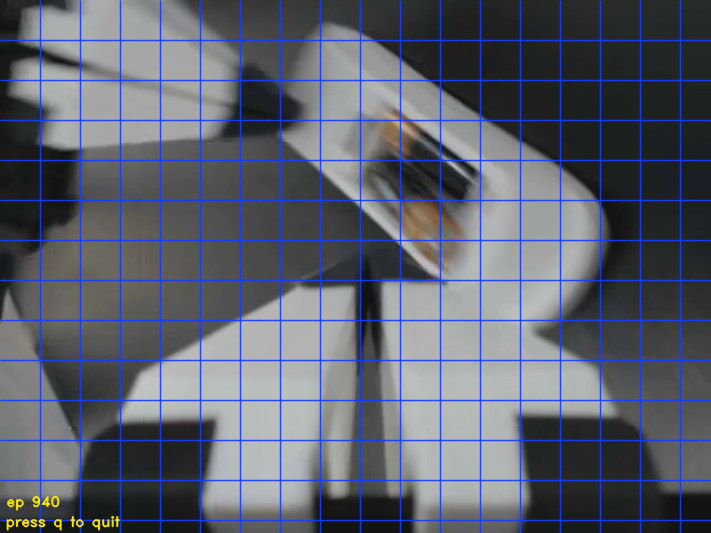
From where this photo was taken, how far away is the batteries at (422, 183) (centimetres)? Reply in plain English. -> It's roughly 22.7 centimetres from the lens.
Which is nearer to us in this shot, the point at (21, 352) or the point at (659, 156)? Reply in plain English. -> The point at (659, 156) is in front.
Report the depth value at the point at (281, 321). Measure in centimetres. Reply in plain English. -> 8.6 centimetres.
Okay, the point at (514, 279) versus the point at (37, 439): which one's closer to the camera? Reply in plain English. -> That's the point at (514, 279).
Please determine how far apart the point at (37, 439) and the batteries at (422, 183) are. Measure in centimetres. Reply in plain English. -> That's roughly 49.6 centimetres.
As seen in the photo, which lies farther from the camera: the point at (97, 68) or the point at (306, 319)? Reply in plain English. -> Probably the point at (97, 68).
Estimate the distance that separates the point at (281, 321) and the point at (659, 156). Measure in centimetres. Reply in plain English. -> ~14.1 centimetres
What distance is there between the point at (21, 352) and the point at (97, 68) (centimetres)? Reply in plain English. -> Around 47.3 centimetres.
